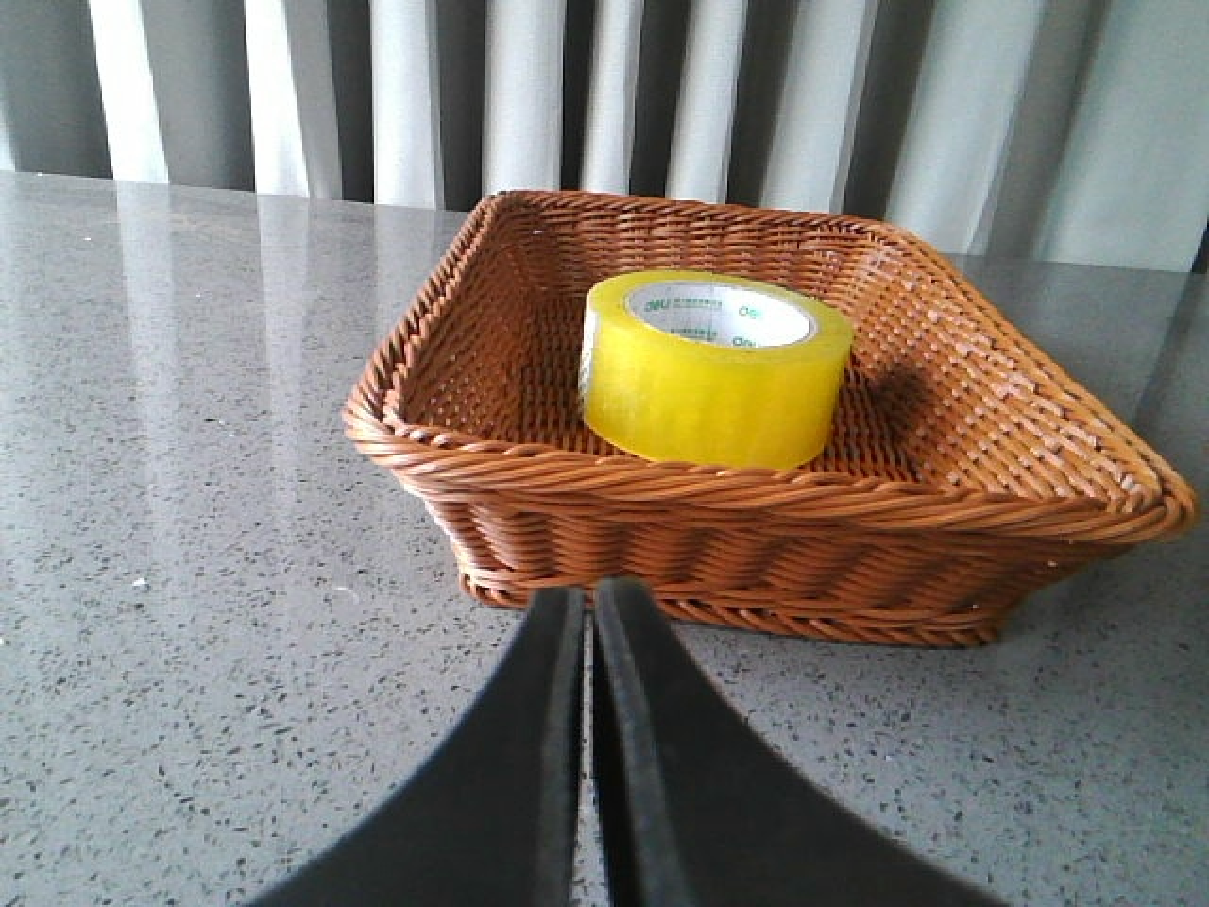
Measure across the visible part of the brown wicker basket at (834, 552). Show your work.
Real span ≈ 23.8 cm
Edges: (363, 377), (1162, 462)
Span in pixels = √((1162 - 363)² + (462 - 377)²) = 804 px
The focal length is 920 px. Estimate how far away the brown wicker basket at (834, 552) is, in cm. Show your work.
Depth = focal length × real span / span in pixels = 920 × 23.8 / 804 = 27.2 cm
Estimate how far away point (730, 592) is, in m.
0.28
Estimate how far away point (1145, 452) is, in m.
0.28
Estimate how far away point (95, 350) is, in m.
0.44
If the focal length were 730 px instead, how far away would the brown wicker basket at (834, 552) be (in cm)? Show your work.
Depth = focal length × real span / span in pixels = 730 × 23.8 / 804 = 21.6 cm
